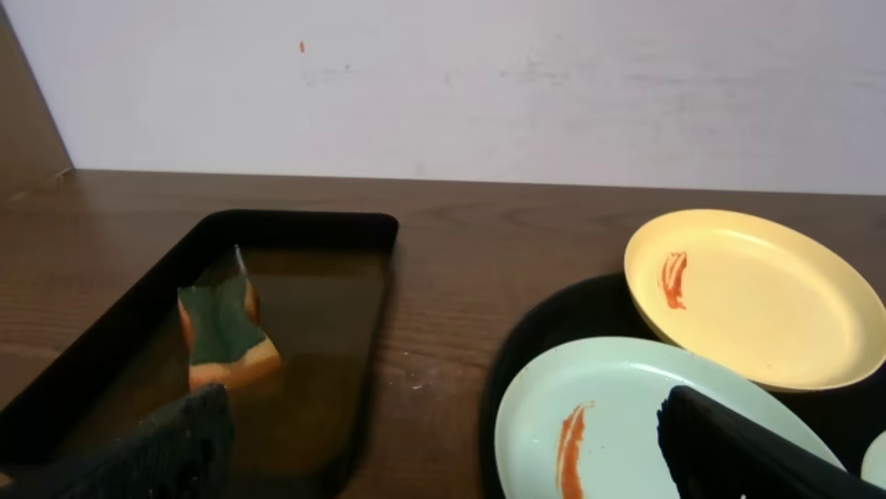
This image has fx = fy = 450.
The gripper's remaining advance to be level with the rectangular tray at (x=314, y=254) is 32.2 cm.
The horizontal offset in the image from the tool tip to the rectangular tray at (x=314, y=254) is 12.9 cm to the left.
To be in line with the yellow plate at (x=745, y=293), the fingertips should slide 24.7 cm to the right.
